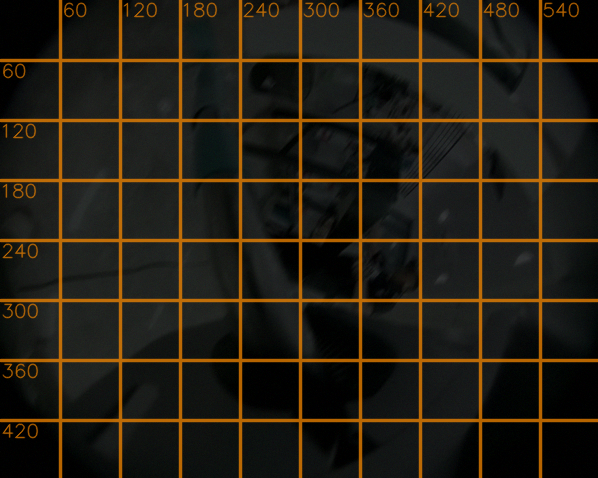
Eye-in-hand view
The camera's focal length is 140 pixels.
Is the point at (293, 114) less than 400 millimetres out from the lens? no
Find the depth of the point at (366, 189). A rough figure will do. 486 millimetres
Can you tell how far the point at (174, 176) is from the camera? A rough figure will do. 458 millimetres
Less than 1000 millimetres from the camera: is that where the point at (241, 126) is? yes
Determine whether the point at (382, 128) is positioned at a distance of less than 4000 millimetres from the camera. yes
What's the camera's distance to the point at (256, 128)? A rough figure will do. 740 millimetres
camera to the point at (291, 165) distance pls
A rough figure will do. 573 millimetres
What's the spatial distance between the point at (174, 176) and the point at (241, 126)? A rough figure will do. 456 millimetres
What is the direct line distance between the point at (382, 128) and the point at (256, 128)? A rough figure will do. 3054 millimetres
